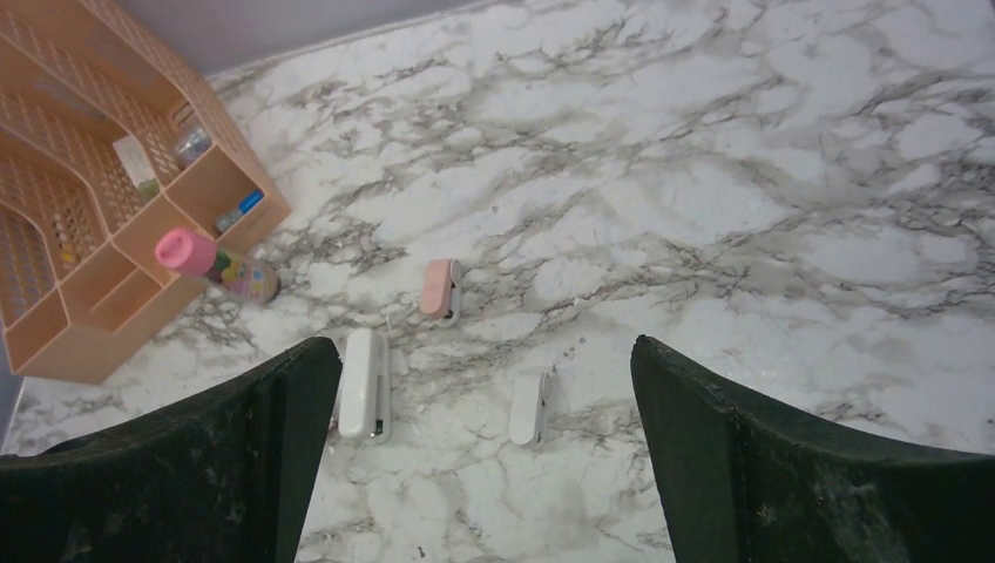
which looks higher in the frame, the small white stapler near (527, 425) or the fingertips the fingertips
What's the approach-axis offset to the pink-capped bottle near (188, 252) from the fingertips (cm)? about 24.4 centimetres
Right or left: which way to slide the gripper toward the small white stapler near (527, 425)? right
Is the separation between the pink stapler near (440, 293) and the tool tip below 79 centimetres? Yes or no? yes
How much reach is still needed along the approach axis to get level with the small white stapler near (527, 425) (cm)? about 10.2 centimetres
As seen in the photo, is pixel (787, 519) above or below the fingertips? below
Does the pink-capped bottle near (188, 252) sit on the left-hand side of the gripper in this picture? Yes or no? yes
